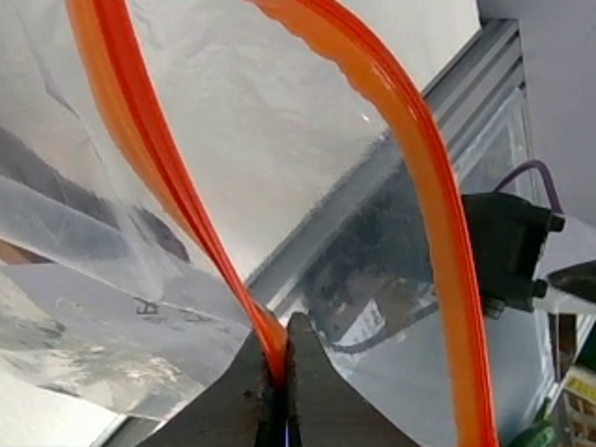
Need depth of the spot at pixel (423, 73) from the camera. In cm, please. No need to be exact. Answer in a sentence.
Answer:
The distance between the lens and the spot at pixel (423, 73) is 65 cm.
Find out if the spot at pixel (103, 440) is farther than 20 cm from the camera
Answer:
Yep
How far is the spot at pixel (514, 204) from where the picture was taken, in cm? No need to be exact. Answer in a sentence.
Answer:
Along the camera's viewing axis, the spot at pixel (514, 204) is 52 cm out.
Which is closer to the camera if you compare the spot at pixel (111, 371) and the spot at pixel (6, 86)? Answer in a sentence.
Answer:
The nearer to the camera, of the spot at pixel (111, 371) and the spot at pixel (6, 86), is the spot at pixel (6, 86).
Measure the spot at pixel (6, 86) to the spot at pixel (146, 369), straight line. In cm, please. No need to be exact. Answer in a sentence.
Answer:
The estimated distance from the spot at pixel (146, 369) to the spot at pixel (6, 86) is 18 cm.
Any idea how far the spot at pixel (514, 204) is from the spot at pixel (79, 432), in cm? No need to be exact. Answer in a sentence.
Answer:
The vector from the spot at pixel (514, 204) to the spot at pixel (79, 432) has a length of 33 cm.
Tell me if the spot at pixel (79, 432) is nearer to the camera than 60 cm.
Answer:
Yep
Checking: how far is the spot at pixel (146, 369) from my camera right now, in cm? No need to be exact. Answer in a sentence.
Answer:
The depth of the spot at pixel (146, 369) is 43 cm.
